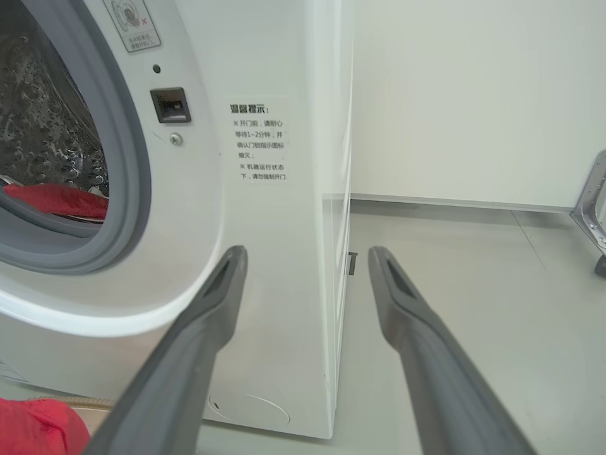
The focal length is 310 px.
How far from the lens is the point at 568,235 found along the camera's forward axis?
2.448ft

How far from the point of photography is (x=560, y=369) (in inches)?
19.22

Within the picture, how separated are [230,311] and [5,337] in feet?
1.56

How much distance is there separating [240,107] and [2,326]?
43.0 cm

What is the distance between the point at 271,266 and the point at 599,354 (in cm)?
61.3

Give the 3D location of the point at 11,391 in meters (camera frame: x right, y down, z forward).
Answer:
(-0.502, 0.283, 0.494)

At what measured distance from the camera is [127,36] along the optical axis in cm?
16.2

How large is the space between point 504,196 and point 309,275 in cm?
71.4

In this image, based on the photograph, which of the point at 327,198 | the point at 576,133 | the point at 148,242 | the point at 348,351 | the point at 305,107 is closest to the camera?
the point at 305,107

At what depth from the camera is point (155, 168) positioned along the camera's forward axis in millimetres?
210

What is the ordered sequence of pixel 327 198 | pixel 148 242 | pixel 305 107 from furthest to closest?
1. pixel 148 242
2. pixel 327 198
3. pixel 305 107

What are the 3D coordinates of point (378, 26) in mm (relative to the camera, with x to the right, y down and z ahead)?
(143, -381, 581)

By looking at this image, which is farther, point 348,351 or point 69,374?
point 348,351

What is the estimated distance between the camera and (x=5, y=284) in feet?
1.07

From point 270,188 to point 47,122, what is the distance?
52.8 centimetres

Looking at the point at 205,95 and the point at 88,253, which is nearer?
the point at 205,95

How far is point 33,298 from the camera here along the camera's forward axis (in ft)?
1.09

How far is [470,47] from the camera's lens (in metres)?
0.57

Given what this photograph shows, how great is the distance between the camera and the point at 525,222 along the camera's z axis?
79.4 cm

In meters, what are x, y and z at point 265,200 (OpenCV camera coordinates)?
(-0.024, -0.017, 0.191)

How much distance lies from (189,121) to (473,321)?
59.2 cm

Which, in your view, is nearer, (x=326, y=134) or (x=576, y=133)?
(x=326, y=134)

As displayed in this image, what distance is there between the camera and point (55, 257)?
0.945 ft
